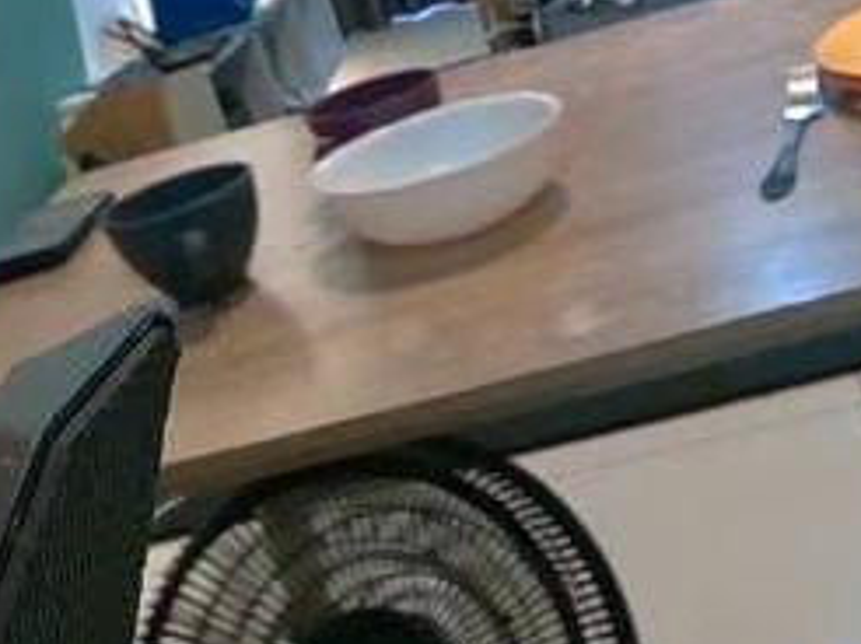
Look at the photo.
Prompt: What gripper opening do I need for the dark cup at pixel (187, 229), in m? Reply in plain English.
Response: Measured across, the dark cup at pixel (187, 229) comes to 0.072 m.

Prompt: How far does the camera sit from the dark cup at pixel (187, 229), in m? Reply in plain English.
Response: The dark cup at pixel (187, 229) sits 0.739 m from the camera.

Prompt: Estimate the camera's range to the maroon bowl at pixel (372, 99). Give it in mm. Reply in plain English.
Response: The maroon bowl at pixel (372, 99) is at a depth of 911 mm.

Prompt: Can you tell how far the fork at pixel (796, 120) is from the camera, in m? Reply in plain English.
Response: From the viewpoint of this photo, the fork at pixel (796, 120) is 0.763 m away.

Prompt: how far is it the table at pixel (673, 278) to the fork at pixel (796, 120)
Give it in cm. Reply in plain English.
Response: Straight-line distance, the table at pixel (673, 278) to the fork at pixel (796, 120): 19.1 cm.

